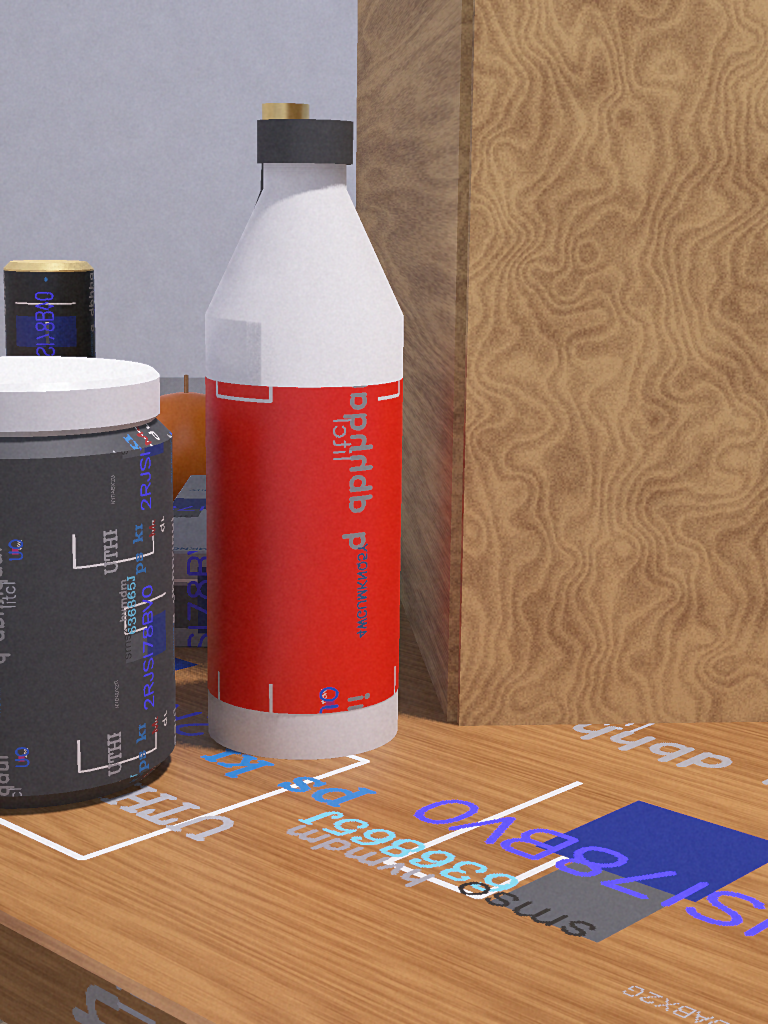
- the surface at [408, 846] depth from viewpoint: 450 mm
- viewer distance to the bottle seen at [303, 466]: 500 mm
- the surface at [489, 573] camera distance: 544 mm
- the surface at [180, 255] camera distance: 4394 mm
- direct distance the bottle seen at [303, 466]–the surface at [489, 573]: 81 mm
- Euclidean the surface at [408, 846]–the surface at [409, 600]: 242 mm
- the surface at [519, 376] distance from viewpoint: 532 mm
- the surface at [695, 103] → the surface at [180, 255] length: 3965 mm
